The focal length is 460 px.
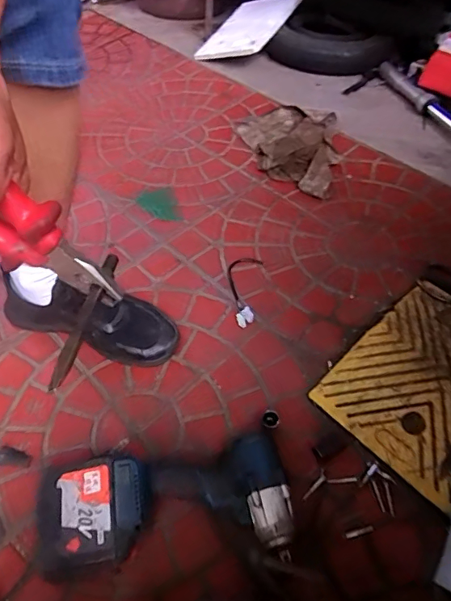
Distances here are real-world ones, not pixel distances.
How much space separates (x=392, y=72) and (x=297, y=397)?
0.95m

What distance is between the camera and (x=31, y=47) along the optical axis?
0.38 m

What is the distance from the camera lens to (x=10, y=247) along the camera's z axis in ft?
1.14

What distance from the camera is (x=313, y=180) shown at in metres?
0.91

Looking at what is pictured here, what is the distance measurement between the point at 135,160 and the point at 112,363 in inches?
19.59

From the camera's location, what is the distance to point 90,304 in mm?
361

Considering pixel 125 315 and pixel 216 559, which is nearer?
pixel 216 559

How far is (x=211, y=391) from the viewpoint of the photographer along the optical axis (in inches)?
26.15

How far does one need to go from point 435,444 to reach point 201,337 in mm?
348

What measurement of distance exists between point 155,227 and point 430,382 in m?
0.53

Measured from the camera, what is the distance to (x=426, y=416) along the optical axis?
60.7 cm

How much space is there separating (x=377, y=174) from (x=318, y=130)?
0.17 meters

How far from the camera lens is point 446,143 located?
40.63 inches

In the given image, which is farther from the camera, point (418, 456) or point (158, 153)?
point (158, 153)

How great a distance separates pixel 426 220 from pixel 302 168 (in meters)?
0.26

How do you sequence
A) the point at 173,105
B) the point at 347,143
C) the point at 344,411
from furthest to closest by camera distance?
the point at 173,105
the point at 347,143
the point at 344,411

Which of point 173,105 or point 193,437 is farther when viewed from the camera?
point 173,105

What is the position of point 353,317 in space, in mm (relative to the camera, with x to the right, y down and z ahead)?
(202, 27, 736)

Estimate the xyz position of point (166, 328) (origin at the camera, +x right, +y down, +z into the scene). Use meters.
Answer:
(-0.088, 0.042, 0.691)

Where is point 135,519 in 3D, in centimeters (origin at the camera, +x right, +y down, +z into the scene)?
(-9.6, 23.4, 49.4)

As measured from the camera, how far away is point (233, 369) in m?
0.69

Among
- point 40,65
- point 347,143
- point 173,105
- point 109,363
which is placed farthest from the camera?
point 173,105

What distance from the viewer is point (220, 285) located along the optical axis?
30.44 inches
